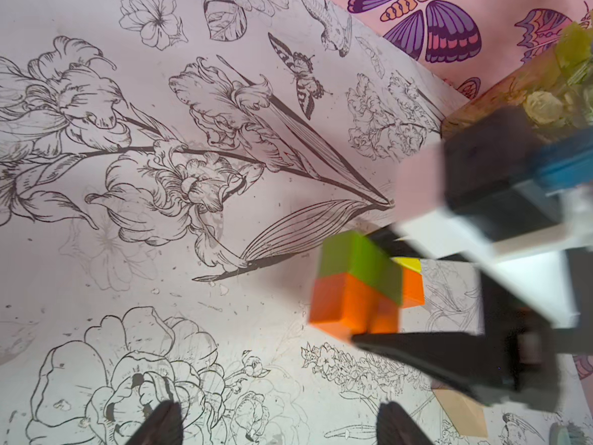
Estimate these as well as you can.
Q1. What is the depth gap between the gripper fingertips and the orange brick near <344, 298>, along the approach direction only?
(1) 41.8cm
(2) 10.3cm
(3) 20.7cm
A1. (2) 10.3cm

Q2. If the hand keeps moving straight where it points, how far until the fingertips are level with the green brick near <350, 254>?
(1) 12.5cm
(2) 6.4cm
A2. (1) 12.5cm

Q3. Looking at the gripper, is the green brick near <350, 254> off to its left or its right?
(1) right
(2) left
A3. (1) right

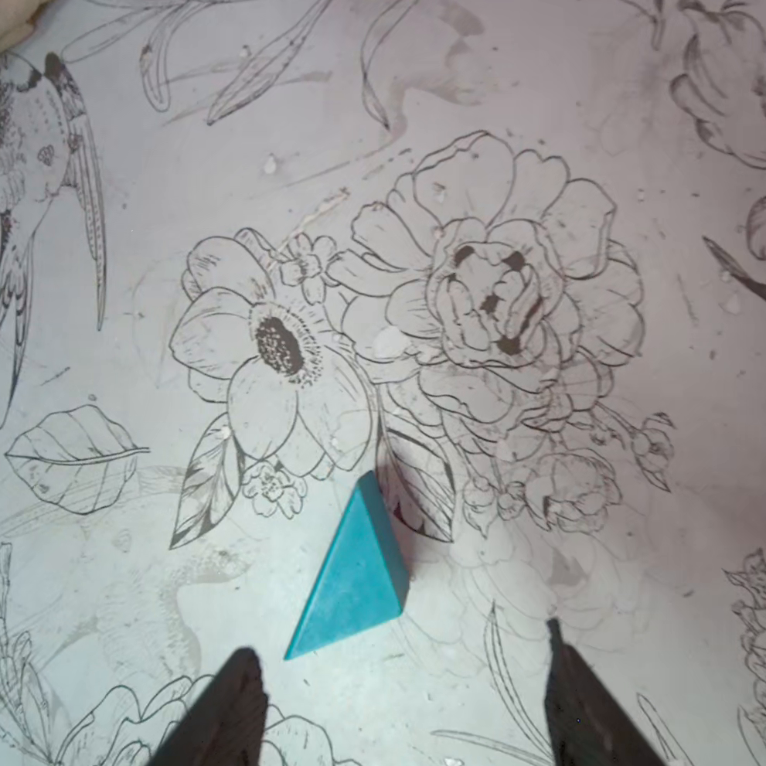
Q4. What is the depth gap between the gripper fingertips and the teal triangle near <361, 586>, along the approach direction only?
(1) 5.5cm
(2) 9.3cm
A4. (1) 5.5cm

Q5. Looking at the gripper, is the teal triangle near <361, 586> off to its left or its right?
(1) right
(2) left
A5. (2) left

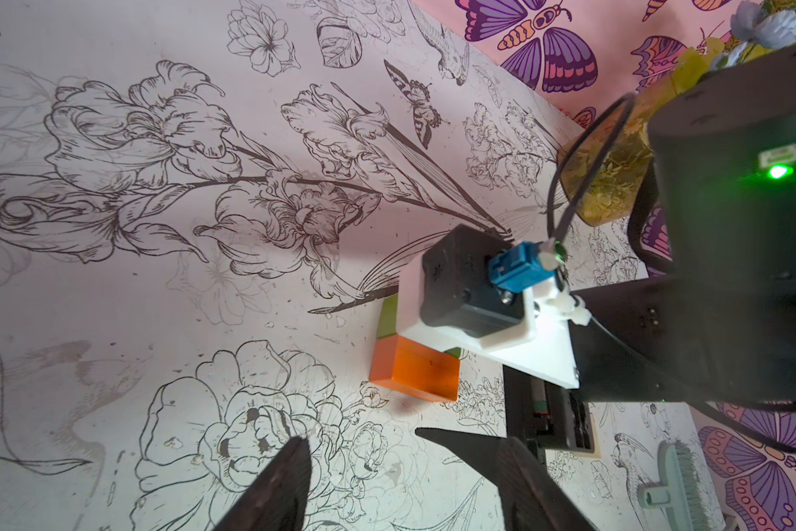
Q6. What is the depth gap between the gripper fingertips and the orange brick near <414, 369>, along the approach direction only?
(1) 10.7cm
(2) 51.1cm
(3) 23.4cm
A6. (1) 10.7cm

